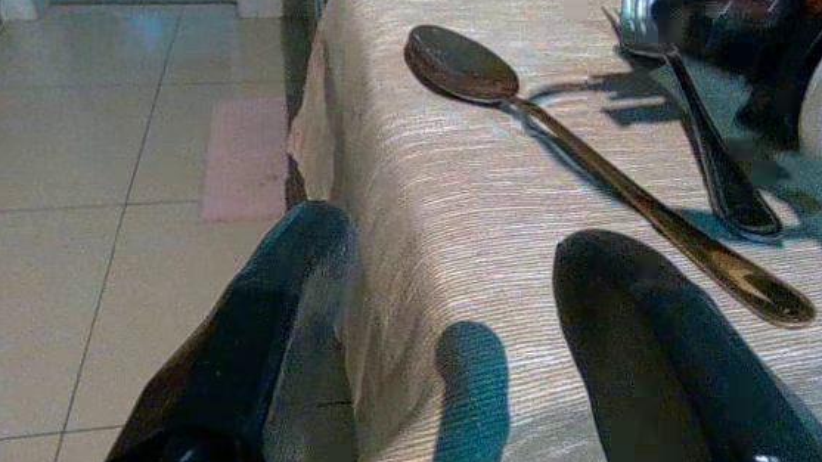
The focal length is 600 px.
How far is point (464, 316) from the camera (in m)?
0.172
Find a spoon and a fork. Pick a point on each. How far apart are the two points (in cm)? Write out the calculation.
Spoon: pixel (576, 148), depth: about 23.3 cm
Fork: pixel (704, 142), depth: about 24.3 cm
Gap in the image plane: about 5.5 cm
Depth gap = 24.3 - 23.3 = 1.0 cm
Distance = sqrt(gap in the image plane^2 + depth gap^2) = sqrt(5.5^2 + 1.0^2) = 5.6 cm
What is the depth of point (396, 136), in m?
0.241
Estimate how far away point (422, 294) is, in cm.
18.4
